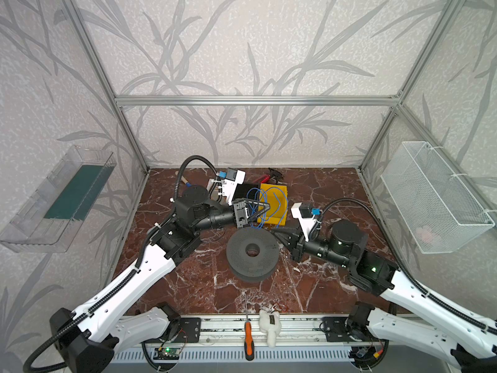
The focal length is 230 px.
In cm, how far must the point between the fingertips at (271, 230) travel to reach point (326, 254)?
15.5
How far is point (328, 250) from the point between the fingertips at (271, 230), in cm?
15.9
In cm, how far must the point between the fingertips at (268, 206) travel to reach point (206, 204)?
17.8
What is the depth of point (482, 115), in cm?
65.9
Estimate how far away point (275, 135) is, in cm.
114.1
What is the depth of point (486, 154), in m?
0.647
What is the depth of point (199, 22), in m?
0.770
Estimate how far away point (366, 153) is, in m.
1.202
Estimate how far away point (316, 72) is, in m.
0.902
